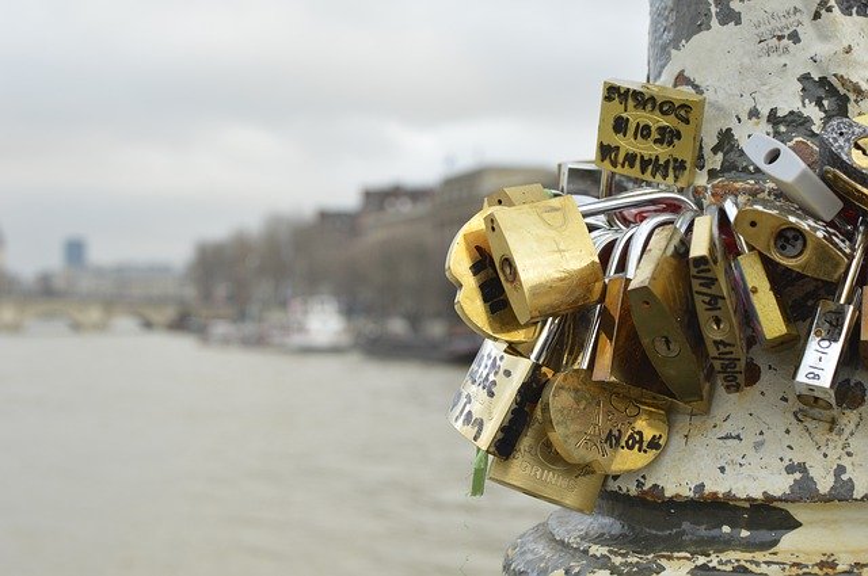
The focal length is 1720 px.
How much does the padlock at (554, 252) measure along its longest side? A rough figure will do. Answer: About 3in.
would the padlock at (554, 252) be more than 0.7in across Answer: Yes.
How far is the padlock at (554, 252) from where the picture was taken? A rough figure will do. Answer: About 23in.
